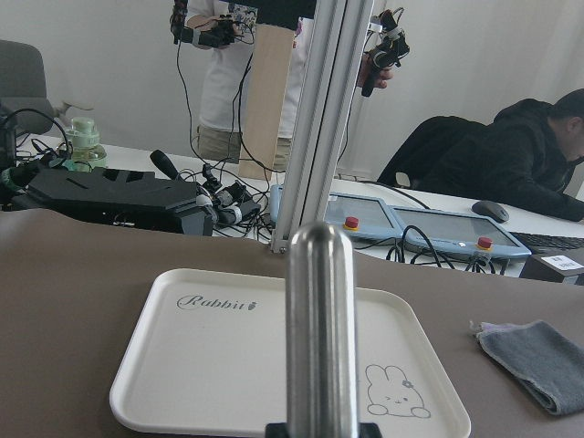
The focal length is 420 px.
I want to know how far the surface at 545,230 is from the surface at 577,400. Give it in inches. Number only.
37.6

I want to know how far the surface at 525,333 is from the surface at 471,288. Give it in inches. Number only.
4.2

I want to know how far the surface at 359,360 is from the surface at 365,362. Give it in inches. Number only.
0.2

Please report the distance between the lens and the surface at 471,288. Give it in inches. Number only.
24.2

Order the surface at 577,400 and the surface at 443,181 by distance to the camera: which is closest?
surface at 577,400

